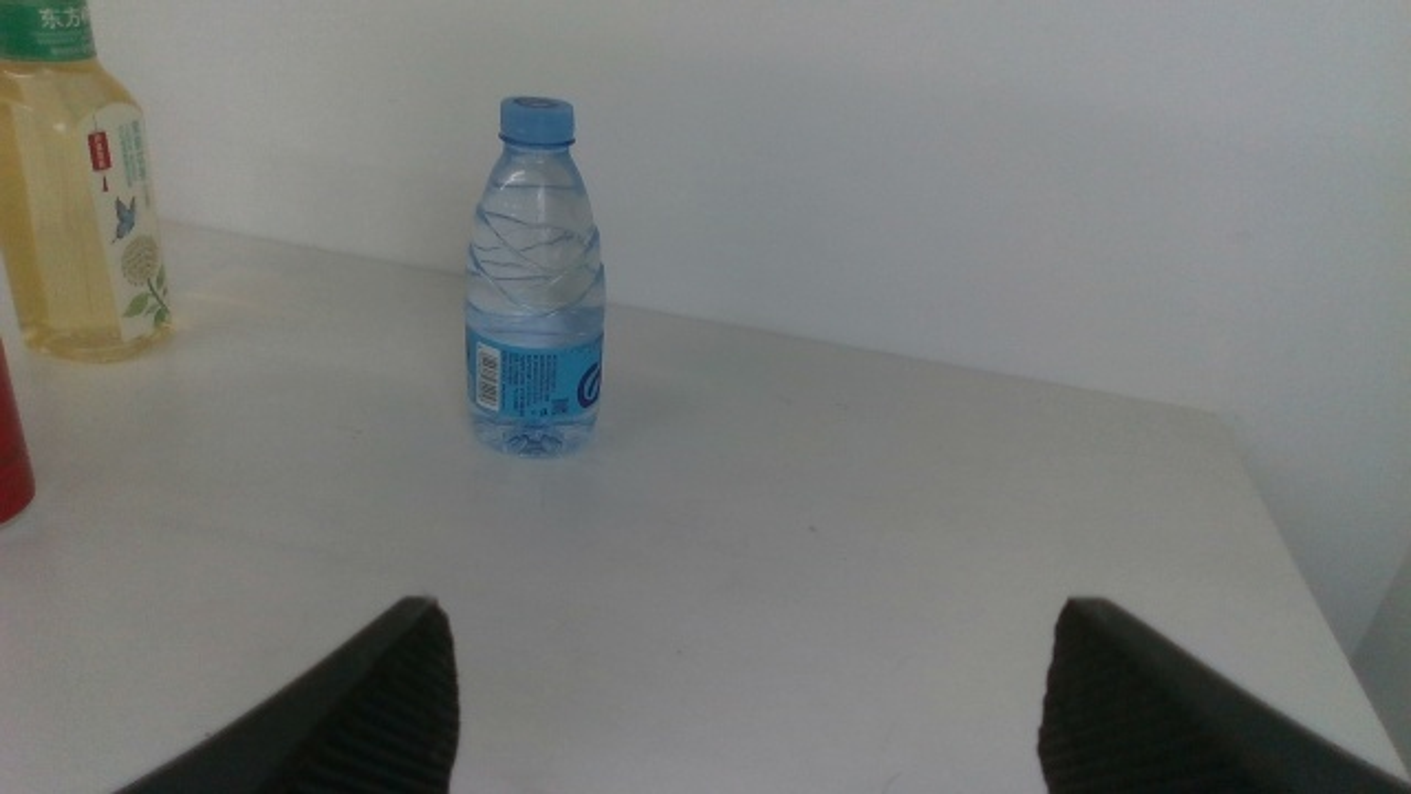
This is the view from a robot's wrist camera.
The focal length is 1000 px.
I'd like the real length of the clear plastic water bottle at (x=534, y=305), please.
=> 6.5 inches
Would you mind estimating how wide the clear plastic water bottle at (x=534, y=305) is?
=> 2.4 inches
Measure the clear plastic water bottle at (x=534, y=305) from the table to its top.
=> 6.3 inches
